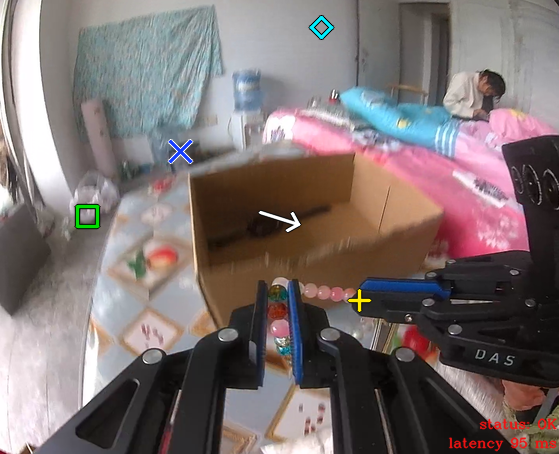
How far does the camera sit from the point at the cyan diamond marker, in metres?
1.81
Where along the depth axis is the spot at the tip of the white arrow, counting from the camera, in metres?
0.43
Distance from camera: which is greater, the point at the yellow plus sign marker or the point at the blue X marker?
point at the blue X marker
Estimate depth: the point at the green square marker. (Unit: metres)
1.26
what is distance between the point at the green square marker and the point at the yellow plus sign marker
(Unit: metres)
1.74
